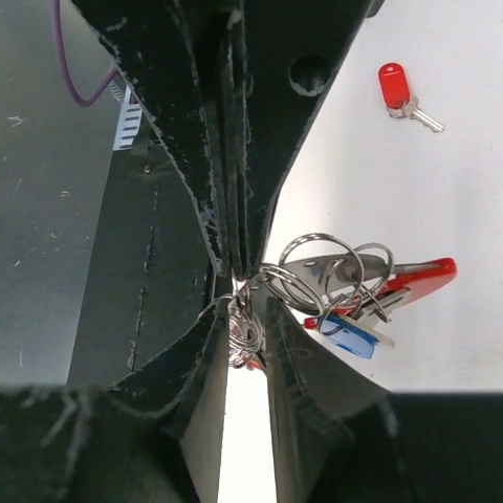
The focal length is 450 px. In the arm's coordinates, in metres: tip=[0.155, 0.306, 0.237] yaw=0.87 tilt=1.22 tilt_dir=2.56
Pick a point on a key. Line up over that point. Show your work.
Key: at (401, 104)
Going straight down, the gripper lands at: (247, 310)
Gap right in the picture ≈ 0.071 m
Gap up in the picture ≈ 0.218 m
Picture right, in the arm's axes = (cos(yaw), sin(yaw)) = (cos(0.87), sin(0.87)) = (0.645, 0.764)
Picture up, in the arm's axes = (-sin(yaw), cos(yaw)) = (-0.764, 0.645)
Move = gap right · picture right + gap up · picture up = 0.071 · (0.645, 0.764) + 0.218 · (-0.764, 0.645) = (-0.121, 0.195) m
Goal = tip + move = (0.155, 0.306) + (-0.121, 0.195) = (0.034, 0.501) m
Length of the move = √((-0.121)² + 0.195²) = 0.229 m
Already lined up (within 0.02 m)? 0.229 ≥ 0.02, so no
